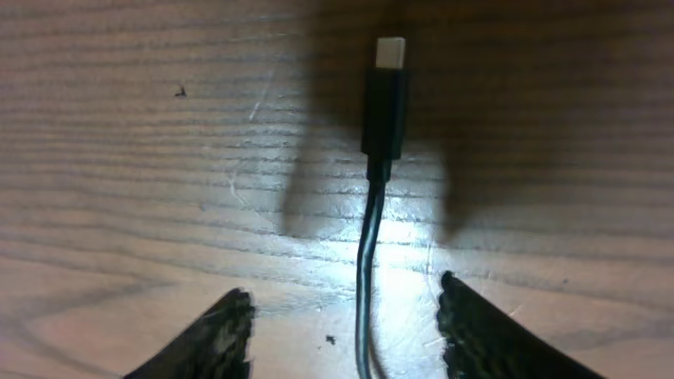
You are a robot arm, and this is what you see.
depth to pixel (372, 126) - 0.09 m
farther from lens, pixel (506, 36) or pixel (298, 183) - pixel (298, 183)
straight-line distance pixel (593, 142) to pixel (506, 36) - 0.04 m
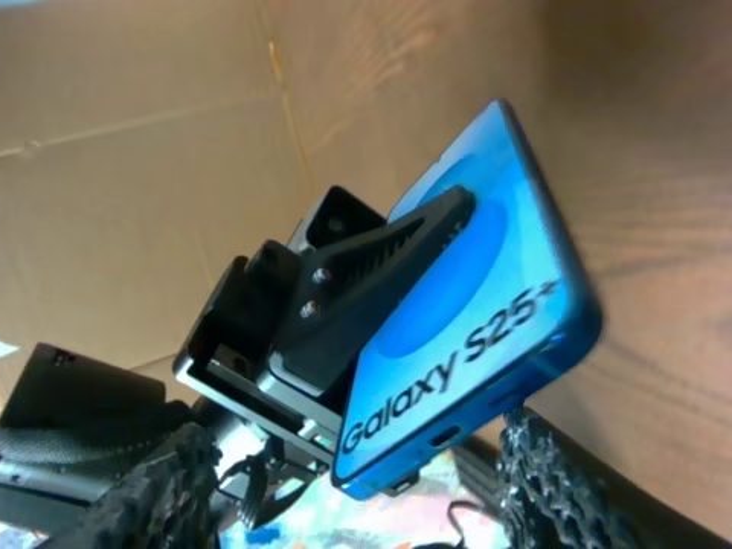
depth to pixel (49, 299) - 0.72 m
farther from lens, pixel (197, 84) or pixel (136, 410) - pixel (197, 84)
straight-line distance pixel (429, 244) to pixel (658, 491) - 0.27 m
